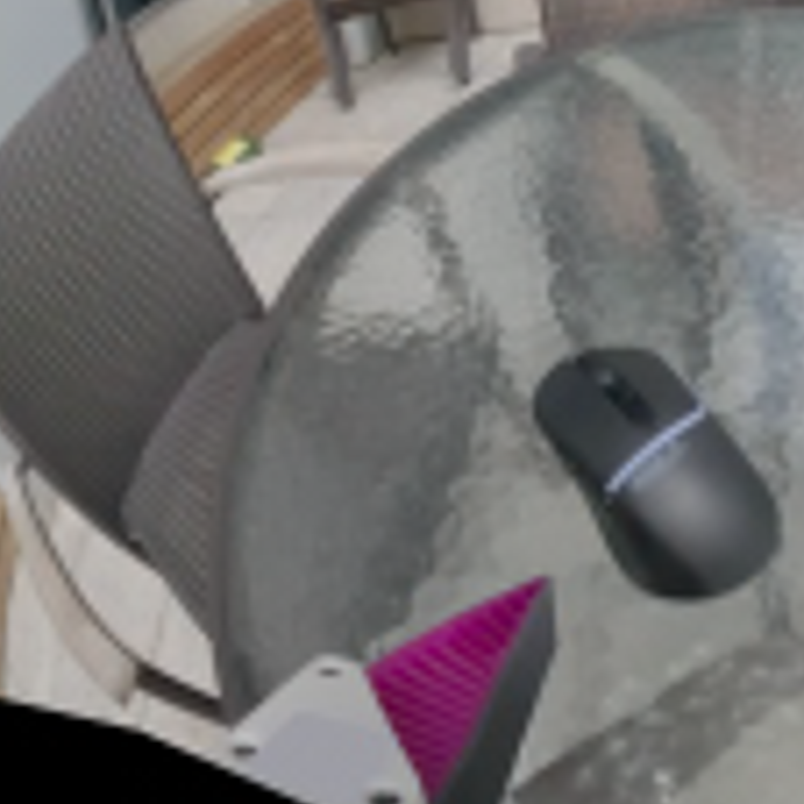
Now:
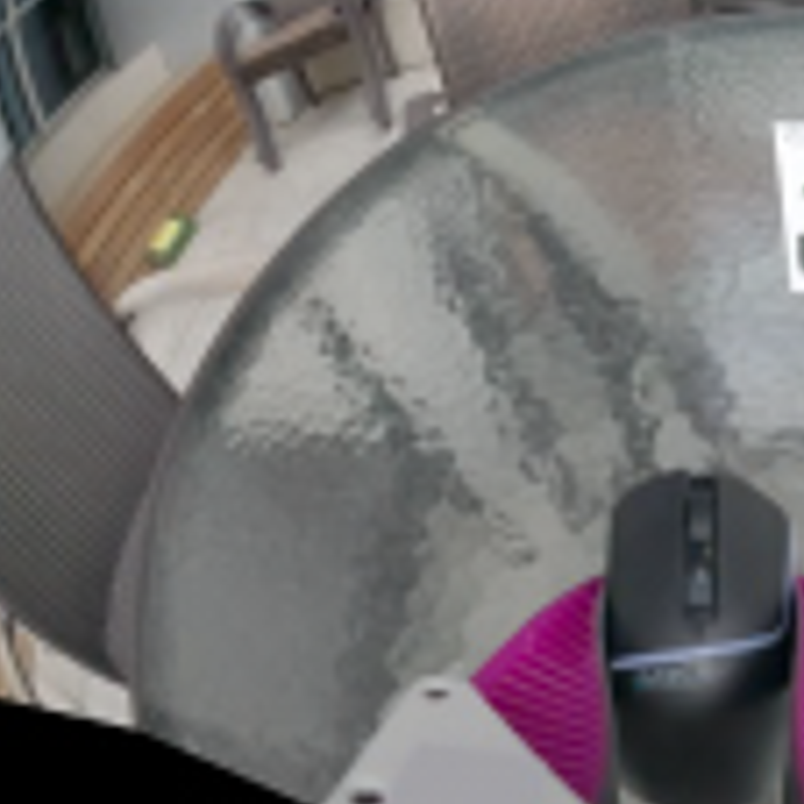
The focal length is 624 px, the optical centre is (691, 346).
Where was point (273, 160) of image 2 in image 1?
[347, 98]
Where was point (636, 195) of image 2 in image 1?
[753, 122]
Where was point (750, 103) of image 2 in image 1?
out of view
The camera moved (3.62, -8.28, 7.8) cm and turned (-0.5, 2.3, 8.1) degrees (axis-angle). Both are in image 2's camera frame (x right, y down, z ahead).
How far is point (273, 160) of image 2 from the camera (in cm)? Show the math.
Match in image 1: (347, 98)
Lens distortion: too large to triangulate
Depth: about 198.7 cm
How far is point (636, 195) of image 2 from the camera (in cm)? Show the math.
Match in image 1: (753, 122)
Lens distortion: too large to triangulate
Depth: about 35.2 cm
